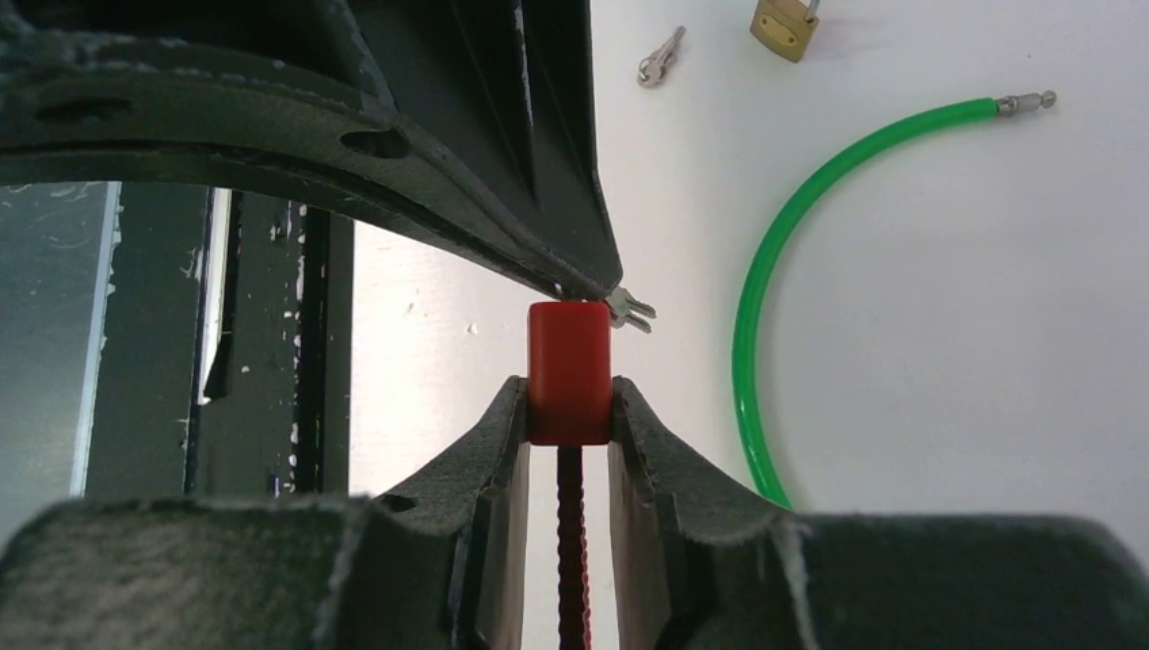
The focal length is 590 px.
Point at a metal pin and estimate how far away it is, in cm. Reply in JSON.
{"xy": [652, 68], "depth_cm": 35.4}
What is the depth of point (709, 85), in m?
0.354
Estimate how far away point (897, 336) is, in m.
0.313
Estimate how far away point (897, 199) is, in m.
0.330
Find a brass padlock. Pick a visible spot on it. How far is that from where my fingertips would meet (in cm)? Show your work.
Where the fingertips would meet: pixel (572, 391), depth: about 14.9 cm
Brass padlock: pixel (783, 26), depth: about 33.7 cm
Forward = object depth - fingertip depth = 33.7 - 14.9 = 18.8 cm
Right of the fingertips: about 12.0 cm
Down from the fingertips: about -19.0 cm
Straight-line distance = sqrt(forward^2 + right^2 + down^2) = sqrt(18.8^2 + 12.0^2 + (-19.0)^2) = 29.3 cm
